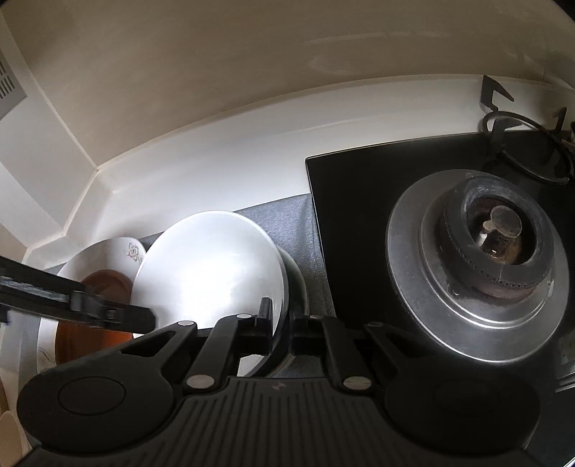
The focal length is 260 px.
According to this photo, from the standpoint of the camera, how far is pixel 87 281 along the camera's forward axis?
266mm

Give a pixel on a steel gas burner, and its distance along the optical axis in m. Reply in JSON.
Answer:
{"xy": [478, 266], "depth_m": 0.150}

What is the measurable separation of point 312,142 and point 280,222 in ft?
0.47

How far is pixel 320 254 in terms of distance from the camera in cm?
23.2

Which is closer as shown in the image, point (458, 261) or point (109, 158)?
point (458, 261)

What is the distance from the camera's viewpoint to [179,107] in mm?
336

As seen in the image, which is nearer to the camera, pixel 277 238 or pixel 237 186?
pixel 277 238

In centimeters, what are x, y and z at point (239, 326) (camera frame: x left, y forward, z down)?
(1.5, 9.4, 3.2)

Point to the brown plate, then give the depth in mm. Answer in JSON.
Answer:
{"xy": [108, 284], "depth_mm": 263}

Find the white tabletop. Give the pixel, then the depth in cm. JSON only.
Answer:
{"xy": [223, 169], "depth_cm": 35.6}

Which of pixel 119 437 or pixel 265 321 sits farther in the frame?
pixel 265 321

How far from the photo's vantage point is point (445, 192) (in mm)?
228

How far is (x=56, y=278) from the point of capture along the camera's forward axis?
3.79 inches

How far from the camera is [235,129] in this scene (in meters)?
0.36

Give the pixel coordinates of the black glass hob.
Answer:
(352, 201)

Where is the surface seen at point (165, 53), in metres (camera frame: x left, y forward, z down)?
(0.151, 0.266, -0.247)

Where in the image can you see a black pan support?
(525, 144)

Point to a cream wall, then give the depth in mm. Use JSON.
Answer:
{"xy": [216, 54], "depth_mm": 279}

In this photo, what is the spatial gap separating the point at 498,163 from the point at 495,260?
0.18m

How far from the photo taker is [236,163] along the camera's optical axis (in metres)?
0.36

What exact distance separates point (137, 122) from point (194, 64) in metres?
0.13

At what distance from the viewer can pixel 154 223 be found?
1.088ft

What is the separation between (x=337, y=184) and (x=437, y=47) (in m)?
0.28
